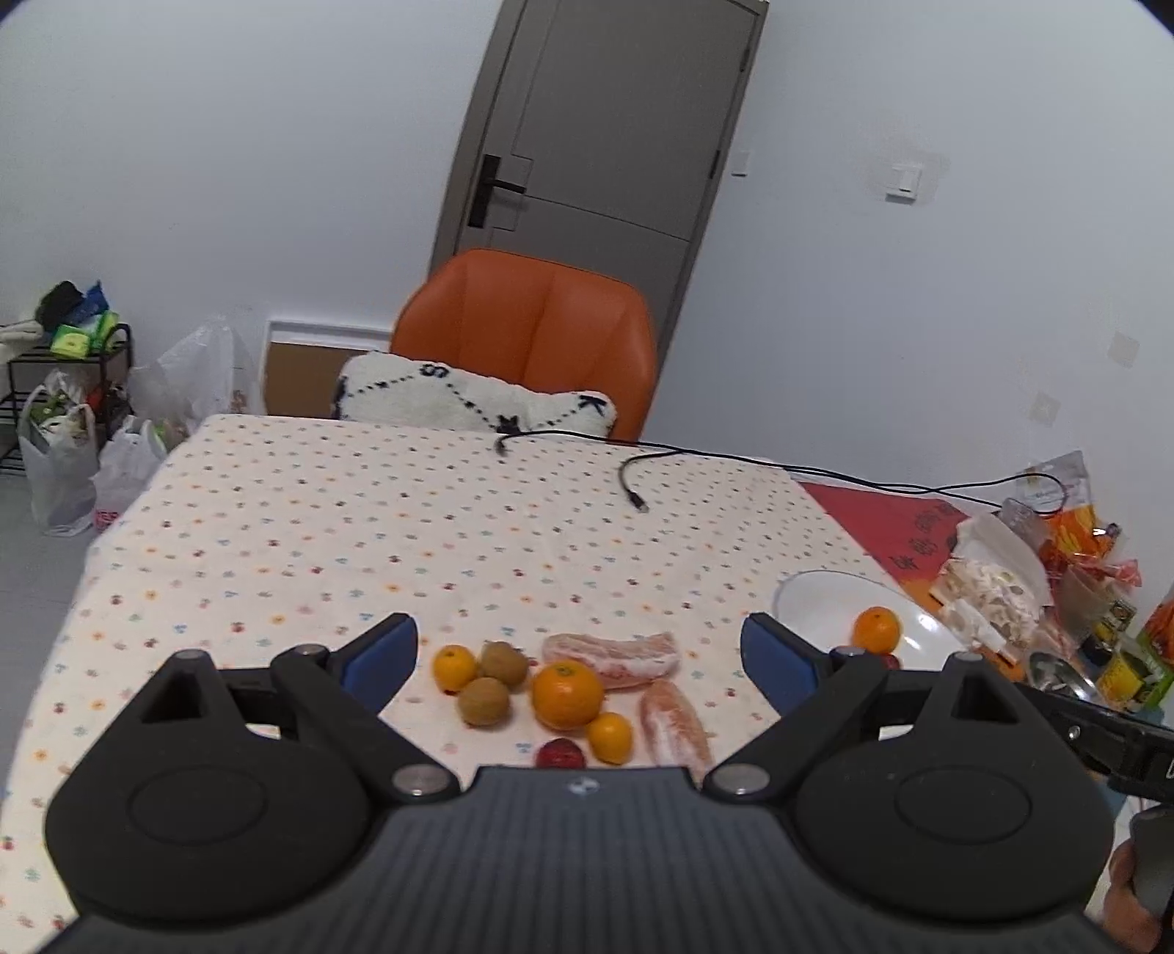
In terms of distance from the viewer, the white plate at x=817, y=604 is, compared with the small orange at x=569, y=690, farther.
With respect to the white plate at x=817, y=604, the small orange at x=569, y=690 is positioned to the left in the frame.
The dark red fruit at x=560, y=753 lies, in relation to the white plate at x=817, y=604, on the left side of it in the image.
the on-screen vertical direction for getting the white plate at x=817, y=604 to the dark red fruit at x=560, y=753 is down
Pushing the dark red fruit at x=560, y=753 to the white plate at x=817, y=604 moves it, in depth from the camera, farther
